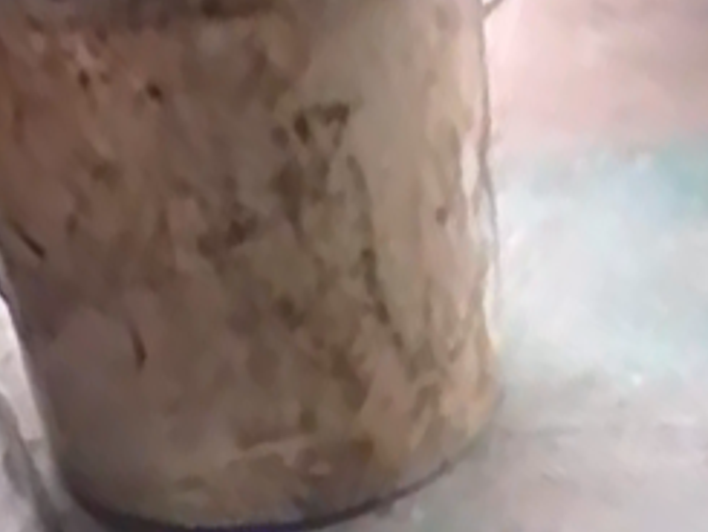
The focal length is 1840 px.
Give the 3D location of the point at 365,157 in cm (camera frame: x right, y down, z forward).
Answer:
(0.5, -4.8, 81.9)

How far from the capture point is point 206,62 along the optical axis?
78.0 cm

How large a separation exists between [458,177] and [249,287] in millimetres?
116

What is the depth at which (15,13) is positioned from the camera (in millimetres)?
771

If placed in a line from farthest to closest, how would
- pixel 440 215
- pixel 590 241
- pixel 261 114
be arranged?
pixel 590 241, pixel 440 215, pixel 261 114

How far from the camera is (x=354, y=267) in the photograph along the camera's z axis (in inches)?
32.98

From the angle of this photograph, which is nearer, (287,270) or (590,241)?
(287,270)

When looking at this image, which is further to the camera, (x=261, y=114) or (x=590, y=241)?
(x=590, y=241)

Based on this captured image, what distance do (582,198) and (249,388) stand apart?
1.358 ft

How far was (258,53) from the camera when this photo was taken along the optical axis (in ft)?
2.549

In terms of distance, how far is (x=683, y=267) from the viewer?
1.086 metres

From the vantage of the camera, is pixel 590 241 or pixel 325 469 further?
pixel 590 241

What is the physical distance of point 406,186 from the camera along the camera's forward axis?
0.842 metres

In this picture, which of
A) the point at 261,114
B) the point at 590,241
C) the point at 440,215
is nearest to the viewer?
the point at 261,114

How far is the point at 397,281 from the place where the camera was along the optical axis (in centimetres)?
85.4

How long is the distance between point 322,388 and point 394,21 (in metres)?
0.177

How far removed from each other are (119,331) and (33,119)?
0.337 ft

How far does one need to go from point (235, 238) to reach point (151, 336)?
0.063 metres

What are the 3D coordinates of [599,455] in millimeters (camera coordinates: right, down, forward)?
(125, 96, 929)

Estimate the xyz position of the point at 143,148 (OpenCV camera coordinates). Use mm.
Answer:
(-90, -50, 801)

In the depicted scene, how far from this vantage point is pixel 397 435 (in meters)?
0.863

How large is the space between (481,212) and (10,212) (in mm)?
223

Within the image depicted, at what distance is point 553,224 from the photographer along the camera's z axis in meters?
1.185
